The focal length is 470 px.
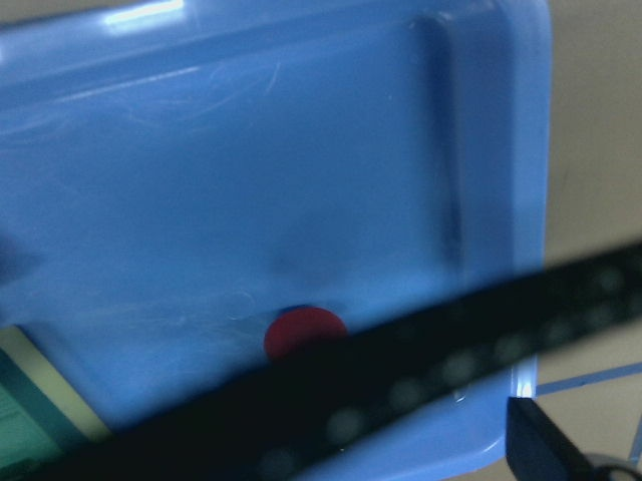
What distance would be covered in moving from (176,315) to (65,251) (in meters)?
0.05

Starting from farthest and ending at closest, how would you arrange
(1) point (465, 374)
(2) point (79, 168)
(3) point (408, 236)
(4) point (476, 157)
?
(3) point (408, 236) → (4) point (476, 157) → (2) point (79, 168) → (1) point (465, 374)

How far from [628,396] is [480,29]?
0.25 meters

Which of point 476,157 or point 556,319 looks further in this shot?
point 476,157

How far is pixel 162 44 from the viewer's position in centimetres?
13.6

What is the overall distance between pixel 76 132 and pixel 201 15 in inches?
2.22

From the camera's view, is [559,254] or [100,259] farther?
[559,254]

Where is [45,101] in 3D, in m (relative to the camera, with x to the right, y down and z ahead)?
(-0.086, -0.042, 0.142)

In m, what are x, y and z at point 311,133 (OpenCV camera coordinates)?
(-0.006, -0.037, 0.163)

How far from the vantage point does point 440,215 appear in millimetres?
197

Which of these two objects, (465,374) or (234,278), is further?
(234,278)

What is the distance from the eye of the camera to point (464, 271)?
0.21m

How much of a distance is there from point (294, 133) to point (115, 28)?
0.06m

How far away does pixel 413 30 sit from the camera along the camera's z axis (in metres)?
0.15

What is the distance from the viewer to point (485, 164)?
0.18 m

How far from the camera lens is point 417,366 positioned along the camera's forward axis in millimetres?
130

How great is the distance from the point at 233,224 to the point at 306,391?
0.07 m

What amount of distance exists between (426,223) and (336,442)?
0.09 m

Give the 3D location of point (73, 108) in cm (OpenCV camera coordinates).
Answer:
(-7.9, -4.1, 14.5)

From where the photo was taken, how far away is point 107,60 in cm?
13.6

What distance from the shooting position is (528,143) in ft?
0.57

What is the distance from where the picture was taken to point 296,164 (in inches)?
6.66

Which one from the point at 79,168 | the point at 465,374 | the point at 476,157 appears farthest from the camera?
the point at 476,157
